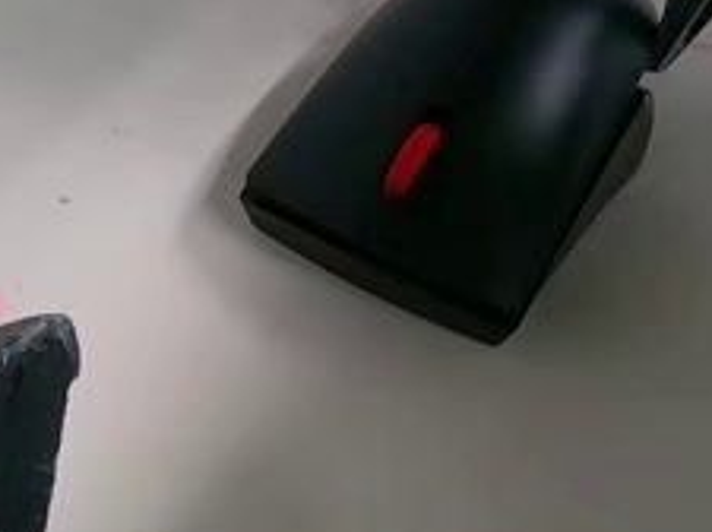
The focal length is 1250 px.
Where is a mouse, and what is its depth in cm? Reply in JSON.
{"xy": [479, 121], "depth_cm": 23.9}
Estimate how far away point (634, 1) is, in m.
0.273
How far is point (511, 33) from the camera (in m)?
0.253
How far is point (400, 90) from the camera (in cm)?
24.5
